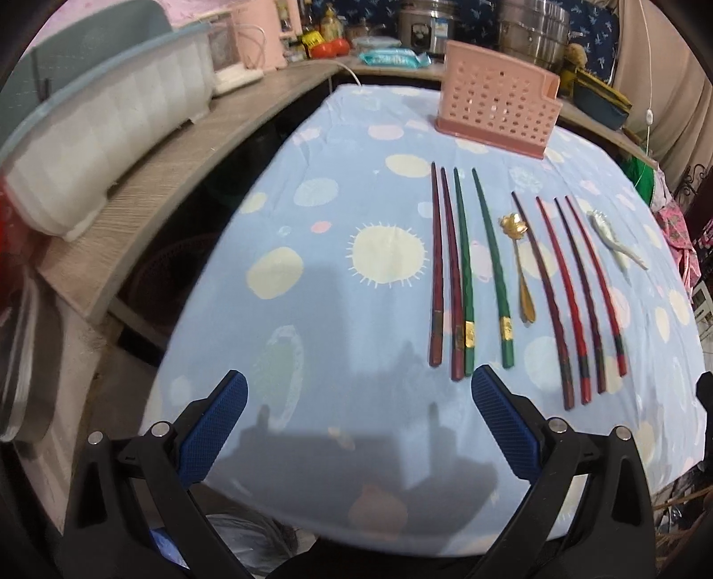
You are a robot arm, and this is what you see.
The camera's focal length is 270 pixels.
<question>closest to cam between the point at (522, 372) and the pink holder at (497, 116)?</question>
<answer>point at (522, 372)</answer>
